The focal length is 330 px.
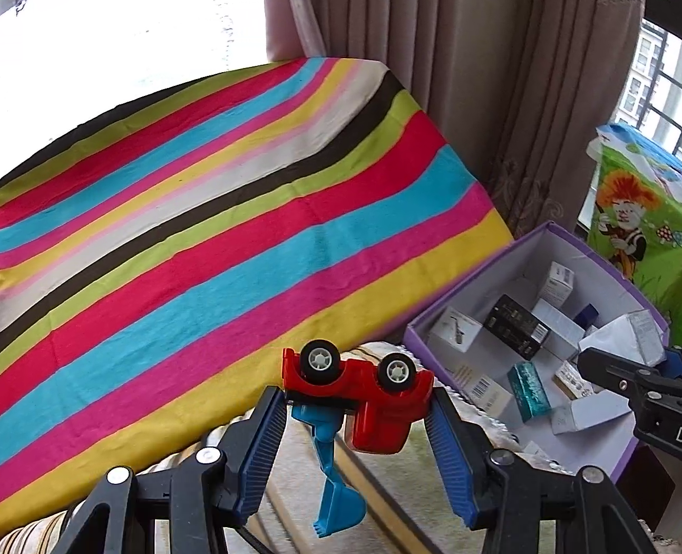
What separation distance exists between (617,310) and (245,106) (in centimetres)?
72.6

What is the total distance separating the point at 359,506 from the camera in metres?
0.098

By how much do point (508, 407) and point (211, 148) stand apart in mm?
604

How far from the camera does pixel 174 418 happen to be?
22.0 cm

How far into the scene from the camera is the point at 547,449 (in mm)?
279

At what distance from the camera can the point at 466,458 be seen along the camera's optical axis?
69 millimetres

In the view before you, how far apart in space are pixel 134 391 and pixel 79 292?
0.193 metres

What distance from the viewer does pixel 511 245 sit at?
34.2cm

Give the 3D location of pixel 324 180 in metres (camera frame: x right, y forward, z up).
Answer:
(-0.024, 0.449, 0.139)

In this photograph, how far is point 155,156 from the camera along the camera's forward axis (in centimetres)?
50.5

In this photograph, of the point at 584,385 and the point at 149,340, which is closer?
the point at 149,340

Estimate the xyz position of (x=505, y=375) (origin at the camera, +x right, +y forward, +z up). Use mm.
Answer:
(202, 348, -118)

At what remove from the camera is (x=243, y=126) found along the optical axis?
1.758 feet

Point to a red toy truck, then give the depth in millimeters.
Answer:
[359, 386], 98 millimeters

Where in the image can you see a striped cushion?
(411, 534)

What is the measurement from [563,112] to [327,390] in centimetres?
94.7

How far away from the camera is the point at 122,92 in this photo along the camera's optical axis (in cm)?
47.1

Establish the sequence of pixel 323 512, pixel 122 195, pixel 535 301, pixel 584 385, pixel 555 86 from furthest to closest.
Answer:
pixel 555 86 > pixel 122 195 > pixel 535 301 > pixel 584 385 > pixel 323 512

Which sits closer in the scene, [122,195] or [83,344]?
[83,344]
